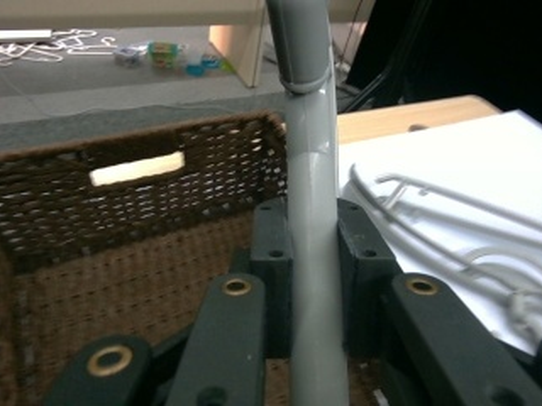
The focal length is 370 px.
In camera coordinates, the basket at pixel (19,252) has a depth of 1 foot.
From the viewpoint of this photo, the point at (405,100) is 5 feet away.
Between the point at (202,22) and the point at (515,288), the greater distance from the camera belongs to the point at (202,22).
